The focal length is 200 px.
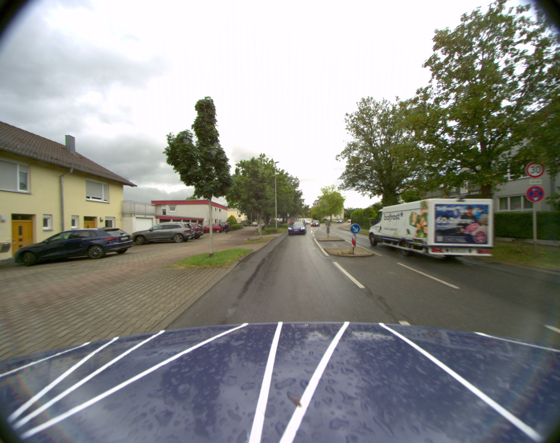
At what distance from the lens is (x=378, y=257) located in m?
9.24

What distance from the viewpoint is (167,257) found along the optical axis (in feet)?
31.2

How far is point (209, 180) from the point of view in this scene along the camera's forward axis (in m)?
7.78

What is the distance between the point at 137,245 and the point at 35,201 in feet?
18.9

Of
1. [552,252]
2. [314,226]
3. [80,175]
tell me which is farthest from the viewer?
[314,226]

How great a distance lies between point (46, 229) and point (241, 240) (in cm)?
1239

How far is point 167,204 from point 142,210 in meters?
19.7

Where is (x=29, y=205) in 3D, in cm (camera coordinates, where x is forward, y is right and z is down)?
(1063, -1361, -98)

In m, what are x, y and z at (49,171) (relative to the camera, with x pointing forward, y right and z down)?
(11.62, -13.67, -3.08)

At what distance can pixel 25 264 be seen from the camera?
842 centimetres

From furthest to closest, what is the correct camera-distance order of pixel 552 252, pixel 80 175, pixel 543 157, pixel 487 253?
pixel 80 175 → pixel 552 252 → pixel 543 157 → pixel 487 253

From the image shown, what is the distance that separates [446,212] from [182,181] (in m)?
9.03

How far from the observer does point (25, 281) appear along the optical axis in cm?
558

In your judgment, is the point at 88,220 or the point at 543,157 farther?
the point at 88,220

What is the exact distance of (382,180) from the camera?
1702 cm

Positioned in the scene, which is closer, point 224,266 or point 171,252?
point 224,266

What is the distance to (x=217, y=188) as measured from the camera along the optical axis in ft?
25.3

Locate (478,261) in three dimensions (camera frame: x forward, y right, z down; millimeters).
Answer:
(5649, 5663, 1077)

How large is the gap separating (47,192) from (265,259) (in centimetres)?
1370

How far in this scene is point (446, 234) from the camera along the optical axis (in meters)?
5.93

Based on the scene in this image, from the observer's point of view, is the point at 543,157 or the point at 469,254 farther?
the point at 543,157

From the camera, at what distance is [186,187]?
25.8 feet

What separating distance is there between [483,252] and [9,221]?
1980 centimetres
